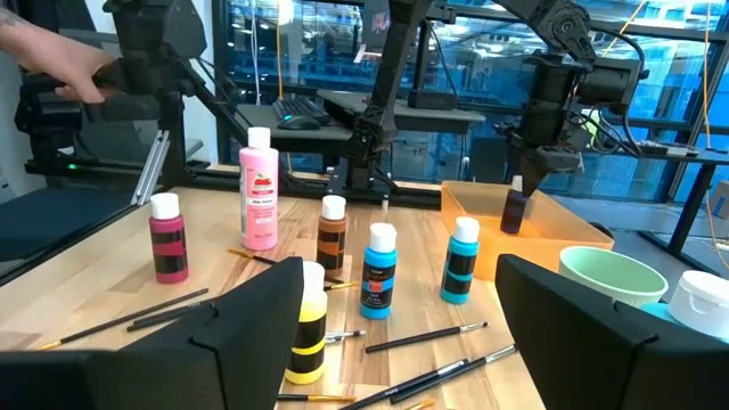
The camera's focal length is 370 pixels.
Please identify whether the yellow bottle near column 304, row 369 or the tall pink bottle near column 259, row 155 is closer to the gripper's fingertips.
The yellow bottle.
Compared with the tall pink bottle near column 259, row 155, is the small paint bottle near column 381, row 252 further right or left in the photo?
Right.
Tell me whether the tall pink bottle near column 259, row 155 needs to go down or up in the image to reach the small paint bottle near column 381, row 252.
Down.
